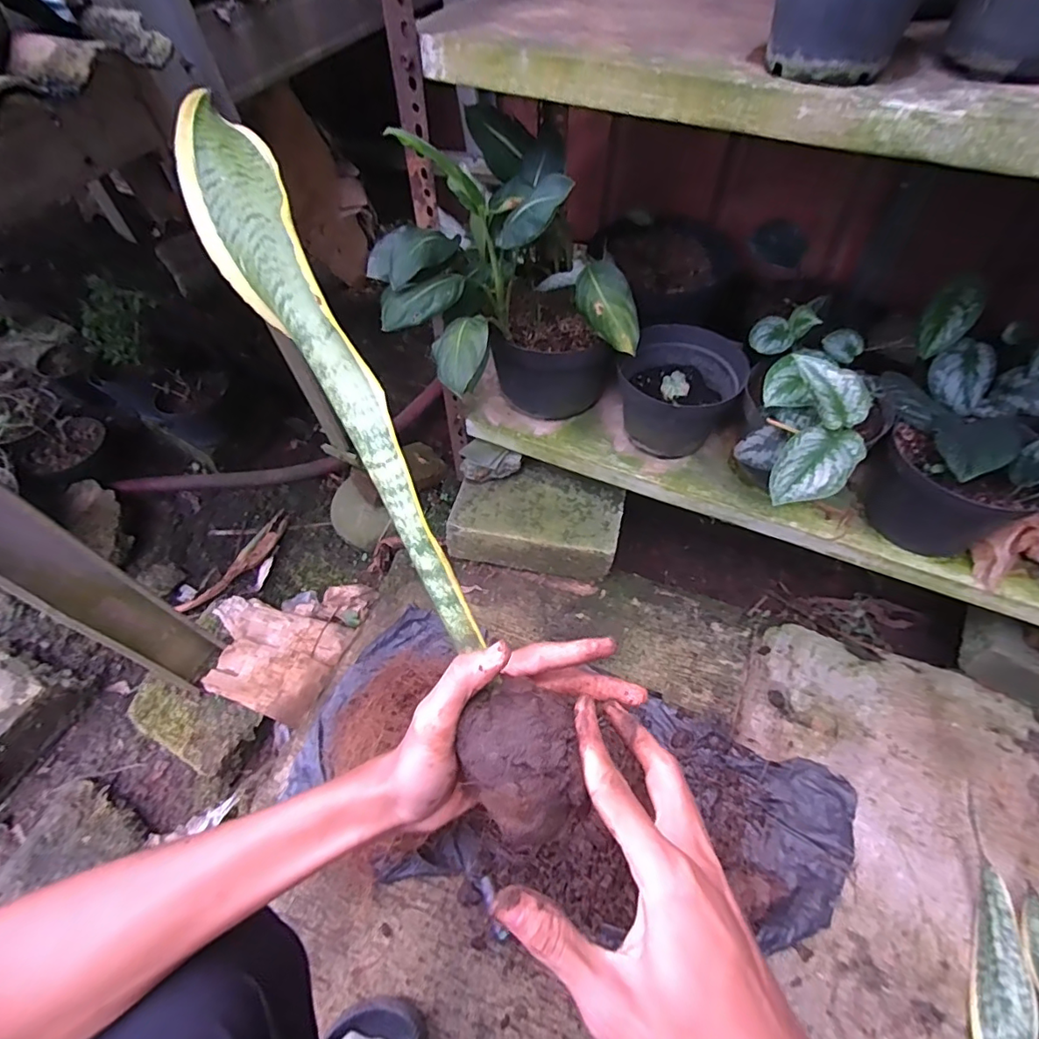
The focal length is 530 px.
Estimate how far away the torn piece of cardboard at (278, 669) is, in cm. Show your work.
Edge pixels: (214, 610), (338, 664)
Real size ≈ 20.1 cm
Size in pixels = √((338 - 214)² + (664 - 610)²) = 135 px
Distance = focal length · real size / size in pixels = 530 · 20.1 / 135 = 78.9 cm
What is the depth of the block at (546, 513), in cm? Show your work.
Edge pixels: (454, 502), (620, 532)
Real size ≈ 27.3 cm
Size in pixels = √((620 - 454)² + (532 - 502)²) = 169 px
Distance = focal length · real size / size in pixels = 530 · 27.3 / 169 = 85.6 cm
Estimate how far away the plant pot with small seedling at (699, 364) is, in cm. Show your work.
Edge pixels: (676, 323), (676, 459)
Real size ≈ 19.0 cm
Size in pixels = 459 - 323 = 136 px
Distance = focal length · real size / size in pixels = 530 · 19.0 / 136 = 74.0 cm
